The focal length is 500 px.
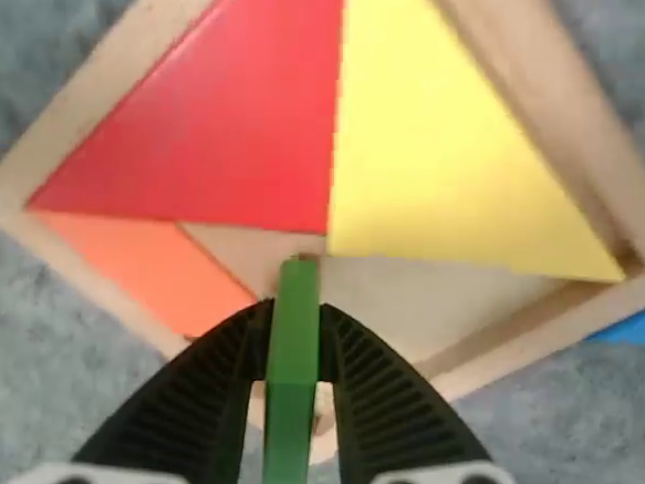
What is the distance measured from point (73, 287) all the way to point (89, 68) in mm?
68

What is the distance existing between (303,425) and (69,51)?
9.4 centimetres

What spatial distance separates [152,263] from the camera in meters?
0.13

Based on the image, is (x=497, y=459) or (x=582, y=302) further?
(x=497, y=459)

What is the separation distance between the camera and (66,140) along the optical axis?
110mm

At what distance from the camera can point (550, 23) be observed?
94 mm

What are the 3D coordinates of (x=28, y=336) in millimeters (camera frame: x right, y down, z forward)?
(-90, 29, 154)

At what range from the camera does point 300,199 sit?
11.5cm

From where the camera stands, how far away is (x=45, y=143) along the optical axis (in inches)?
4.36

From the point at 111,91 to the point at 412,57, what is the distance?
0.204ft

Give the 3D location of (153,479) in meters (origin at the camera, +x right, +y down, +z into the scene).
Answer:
(-0.024, 0.034, 0.073)

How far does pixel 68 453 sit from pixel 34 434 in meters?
0.01

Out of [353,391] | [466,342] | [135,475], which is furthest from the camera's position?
[466,342]

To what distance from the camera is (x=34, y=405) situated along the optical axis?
6.69 inches

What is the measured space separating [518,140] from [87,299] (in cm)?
12.1

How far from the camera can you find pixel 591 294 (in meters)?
0.12

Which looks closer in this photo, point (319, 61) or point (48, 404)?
point (319, 61)

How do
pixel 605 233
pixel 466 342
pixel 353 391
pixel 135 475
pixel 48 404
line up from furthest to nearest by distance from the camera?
1. pixel 48 404
2. pixel 466 342
3. pixel 605 233
4. pixel 353 391
5. pixel 135 475

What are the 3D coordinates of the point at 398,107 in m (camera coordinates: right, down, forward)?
(0.016, -0.028, 0.104)

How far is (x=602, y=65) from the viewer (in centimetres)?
10.5

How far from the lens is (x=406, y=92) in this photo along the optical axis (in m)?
0.10

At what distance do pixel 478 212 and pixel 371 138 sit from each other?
0.03m
